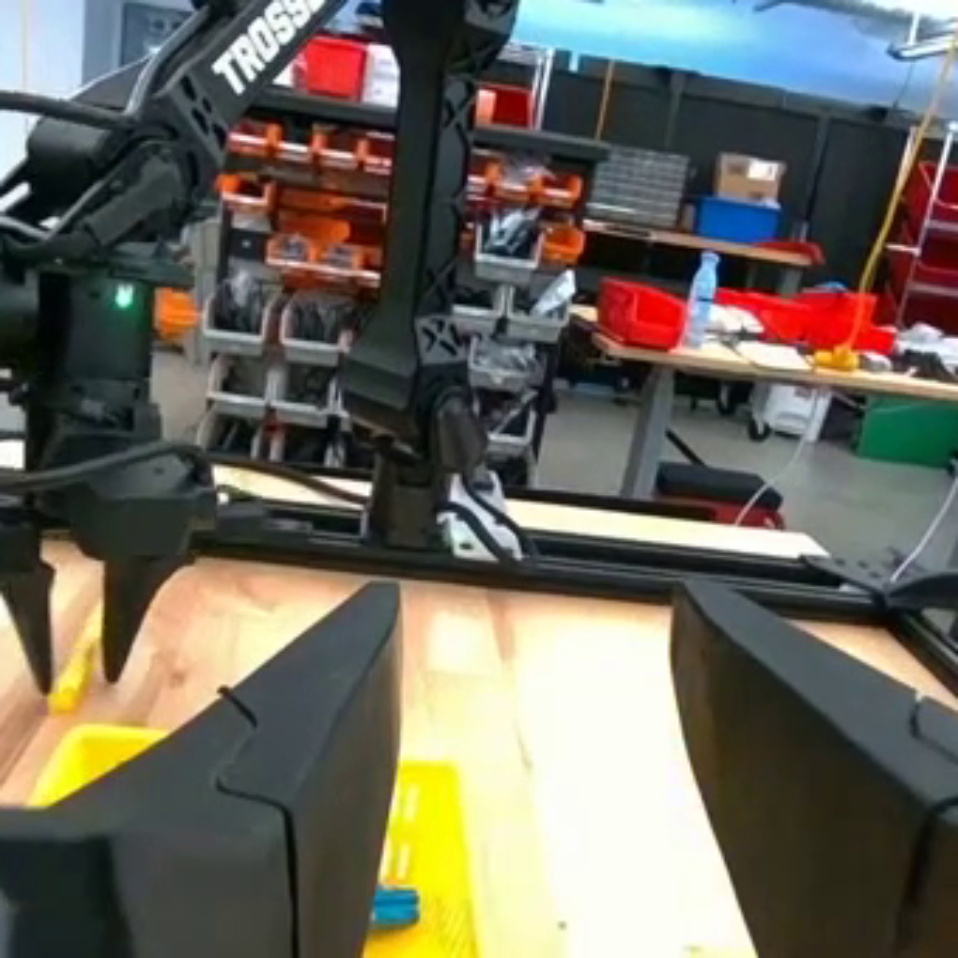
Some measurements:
wrist-cam vertical offset from the gripper axis to the yellow tray seen at <426, 826> (inches; count up as positive) = -7.9
fingertip plane to the yellow tray seen at <426, 826> (inches) = 7.2
the yellow tray seen at <426, 826> horizontal side vs hand = left
